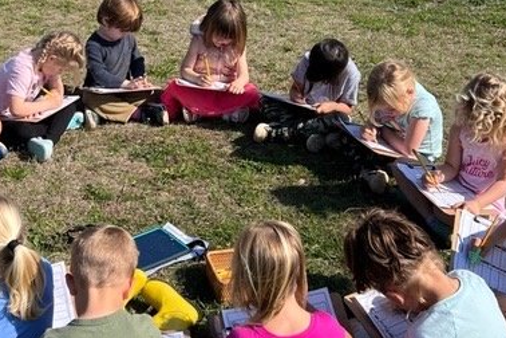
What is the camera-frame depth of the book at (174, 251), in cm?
372.5
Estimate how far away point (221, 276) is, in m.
3.482
